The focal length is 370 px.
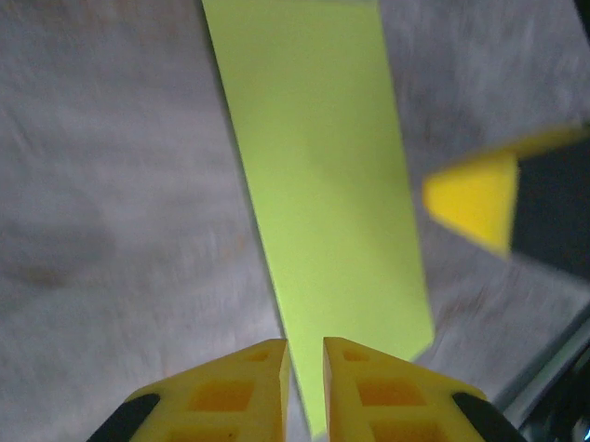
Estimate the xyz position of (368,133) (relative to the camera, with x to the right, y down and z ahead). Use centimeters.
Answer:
(3.7, -4.3, 18.1)

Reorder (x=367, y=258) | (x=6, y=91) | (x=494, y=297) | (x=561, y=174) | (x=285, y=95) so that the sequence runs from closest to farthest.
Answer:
(x=6, y=91) < (x=561, y=174) < (x=285, y=95) < (x=367, y=258) < (x=494, y=297)

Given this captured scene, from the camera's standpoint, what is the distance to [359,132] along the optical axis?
0.18 m

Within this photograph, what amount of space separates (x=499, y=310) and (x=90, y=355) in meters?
0.26

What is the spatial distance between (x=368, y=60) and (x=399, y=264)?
0.11 metres

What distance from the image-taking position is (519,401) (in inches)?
11.20

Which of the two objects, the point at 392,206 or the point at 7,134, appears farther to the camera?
the point at 392,206

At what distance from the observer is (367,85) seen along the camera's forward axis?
179 mm

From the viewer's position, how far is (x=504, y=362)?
0.27m

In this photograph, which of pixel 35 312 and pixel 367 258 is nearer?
pixel 35 312

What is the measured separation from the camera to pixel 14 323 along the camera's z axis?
4.22 inches

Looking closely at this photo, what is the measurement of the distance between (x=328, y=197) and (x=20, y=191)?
0.11 metres

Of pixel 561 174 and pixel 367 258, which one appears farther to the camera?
pixel 367 258

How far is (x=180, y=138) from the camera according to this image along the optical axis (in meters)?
0.13

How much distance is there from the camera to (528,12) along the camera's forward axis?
0.26 metres

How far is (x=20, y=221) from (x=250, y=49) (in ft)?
0.33

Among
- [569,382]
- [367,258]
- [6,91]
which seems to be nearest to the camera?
[6,91]

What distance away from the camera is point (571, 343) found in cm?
33.5

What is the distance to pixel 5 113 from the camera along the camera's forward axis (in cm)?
10.4

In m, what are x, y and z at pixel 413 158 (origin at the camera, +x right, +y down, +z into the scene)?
(0.065, -0.034, 0.200)

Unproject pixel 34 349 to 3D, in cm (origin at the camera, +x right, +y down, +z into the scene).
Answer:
(-7.9, 3.9, 11.0)

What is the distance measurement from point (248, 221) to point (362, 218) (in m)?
0.06

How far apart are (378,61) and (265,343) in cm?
15.4
